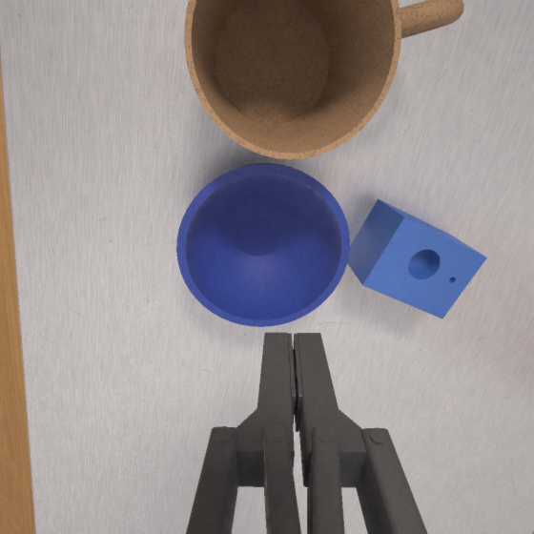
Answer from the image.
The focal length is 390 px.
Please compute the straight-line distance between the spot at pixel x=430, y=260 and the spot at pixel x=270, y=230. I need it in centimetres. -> 10.4 cm
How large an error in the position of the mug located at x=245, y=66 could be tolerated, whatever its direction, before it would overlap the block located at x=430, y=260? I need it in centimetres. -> 6.7 cm
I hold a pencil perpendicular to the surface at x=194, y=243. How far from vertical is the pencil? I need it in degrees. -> 72 degrees
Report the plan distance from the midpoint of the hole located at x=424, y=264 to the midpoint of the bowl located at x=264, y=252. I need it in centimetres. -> 9.7 cm
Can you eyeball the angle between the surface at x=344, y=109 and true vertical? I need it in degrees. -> 3 degrees
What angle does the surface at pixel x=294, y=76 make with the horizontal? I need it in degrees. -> 0 degrees
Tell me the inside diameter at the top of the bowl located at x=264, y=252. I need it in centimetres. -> 8.7 cm
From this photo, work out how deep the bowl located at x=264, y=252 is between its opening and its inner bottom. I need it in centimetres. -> 4.6 cm
